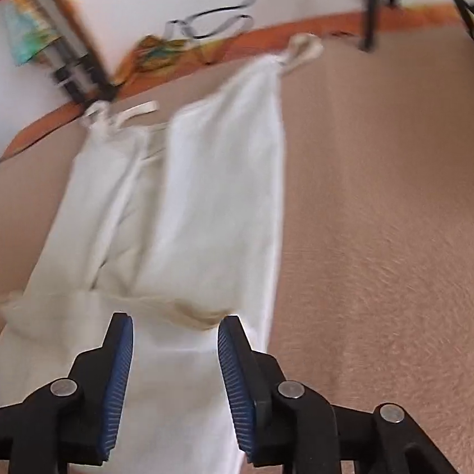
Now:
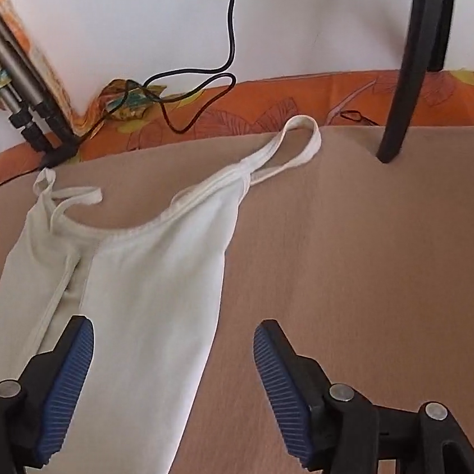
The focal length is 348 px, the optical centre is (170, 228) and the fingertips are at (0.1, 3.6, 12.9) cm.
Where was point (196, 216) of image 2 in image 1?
[249, 82]
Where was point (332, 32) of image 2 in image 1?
out of view
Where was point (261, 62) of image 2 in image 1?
[268, 12]
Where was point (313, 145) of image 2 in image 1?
[317, 48]
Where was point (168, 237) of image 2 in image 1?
[231, 97]
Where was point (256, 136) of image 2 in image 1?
[275, 52]
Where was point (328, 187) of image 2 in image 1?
[333, 67]
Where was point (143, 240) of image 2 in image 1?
[211, 104]
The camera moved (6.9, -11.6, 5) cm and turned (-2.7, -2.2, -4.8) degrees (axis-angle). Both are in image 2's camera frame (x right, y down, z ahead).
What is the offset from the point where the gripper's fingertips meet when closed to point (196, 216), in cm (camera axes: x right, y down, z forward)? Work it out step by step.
Same point in image 1: (249, 82)
Lens distortion: too large to triangulate
Estimated depth ≈ 19.7 cm
Right of the camera = (x − centre x) × depth / focal length = (196 − 170) × 19.7 / 348 = 1.5 cm
Down from the camera = (y − centre y) × depth / focal length = (216 − 228) × 19.7 / 348 = -0.7 cm
Offset = (right, down, depth) − fingertips = (1.5, -0.7, 19.7) − (0.1, 3.6, 12.9) = (1.4, -4.3, 6.8) cm
Between the fingers? no
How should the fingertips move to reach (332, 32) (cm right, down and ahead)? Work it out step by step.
Same point in image 1: out of view, so can't triangulate
Estimated depth ≈ 23.4 cm
Right of the camera ≈ 13.6 cm
Down from the camera ≈ -16.5 cm
Offset = (right, down, depth) − fingertips = (13.6, -16.5, 23.4) − (0.1, 3.6, 12.9) = (13.5, -20.1, 10.5) cm
Between the fingers? no
